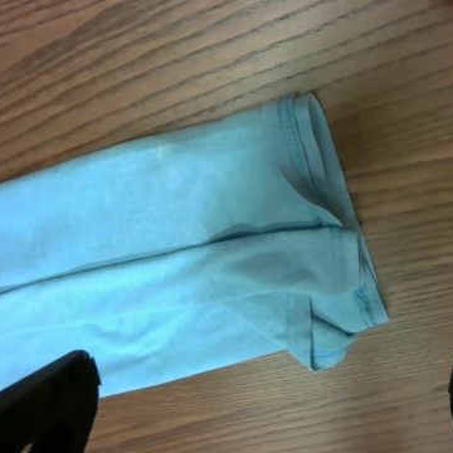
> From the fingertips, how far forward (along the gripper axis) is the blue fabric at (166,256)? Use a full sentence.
The axial distance from the jaws to the blue fabric at (166,256) is 0.163 meters.
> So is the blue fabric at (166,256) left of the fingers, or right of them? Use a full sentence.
From the hand's current position, the blue fabric at (166,256) is to the left.
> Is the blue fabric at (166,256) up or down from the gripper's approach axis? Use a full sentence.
For pointing at the blue fabric at (166,256), the required vertical shift in the gripper's own frame is down.
